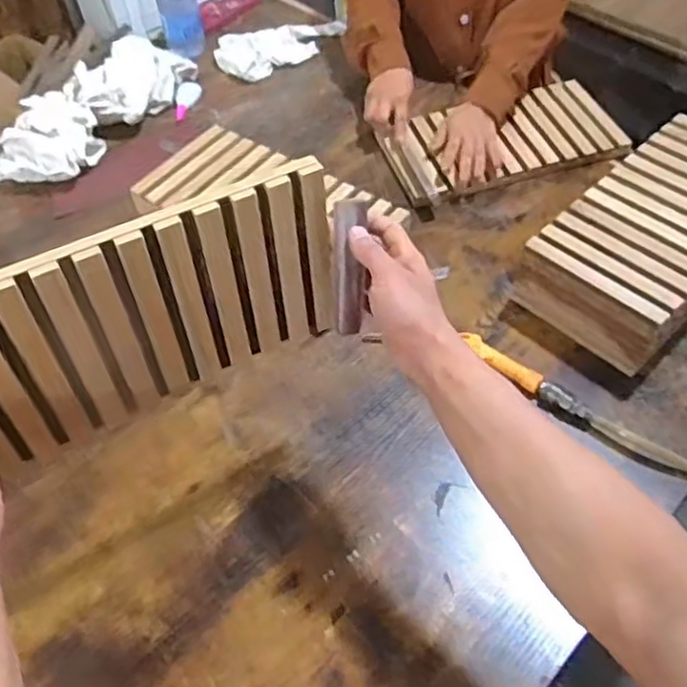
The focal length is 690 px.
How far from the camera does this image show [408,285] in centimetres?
54.0

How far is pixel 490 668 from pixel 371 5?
1021mm

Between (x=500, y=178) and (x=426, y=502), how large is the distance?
544mm

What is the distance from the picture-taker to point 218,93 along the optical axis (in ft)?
4.101

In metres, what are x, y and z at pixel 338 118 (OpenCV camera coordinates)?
(-0.009, -0.389, 1.188)

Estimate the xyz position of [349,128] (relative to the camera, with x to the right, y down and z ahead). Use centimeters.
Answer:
(1.1, -36.8, 117.3)

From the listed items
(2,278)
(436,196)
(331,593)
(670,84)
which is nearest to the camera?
(2,278)

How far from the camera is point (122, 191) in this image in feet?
3.503

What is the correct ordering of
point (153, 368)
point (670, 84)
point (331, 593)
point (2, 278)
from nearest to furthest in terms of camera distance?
point (2, 278), point (153, 368), point (331, 593), point (670, 84)

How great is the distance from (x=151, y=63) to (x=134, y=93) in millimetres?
80

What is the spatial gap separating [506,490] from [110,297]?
0.328 m

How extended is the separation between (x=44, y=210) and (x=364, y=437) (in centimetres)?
63.3

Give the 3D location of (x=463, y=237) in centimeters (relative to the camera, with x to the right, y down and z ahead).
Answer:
(17.6, -15.6, 100.9)

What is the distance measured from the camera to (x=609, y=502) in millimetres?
455

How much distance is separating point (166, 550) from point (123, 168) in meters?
0.651

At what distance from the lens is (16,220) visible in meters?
1.052

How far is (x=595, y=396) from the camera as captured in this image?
82.4 cm

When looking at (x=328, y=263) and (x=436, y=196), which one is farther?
(x=436, y=196)

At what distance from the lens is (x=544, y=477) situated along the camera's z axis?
476 mm

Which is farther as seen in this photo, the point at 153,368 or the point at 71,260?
the point at 153,368

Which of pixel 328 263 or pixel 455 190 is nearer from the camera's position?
pixel 328 263

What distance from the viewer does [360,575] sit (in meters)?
0.709

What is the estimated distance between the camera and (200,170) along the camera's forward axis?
1.027 metres
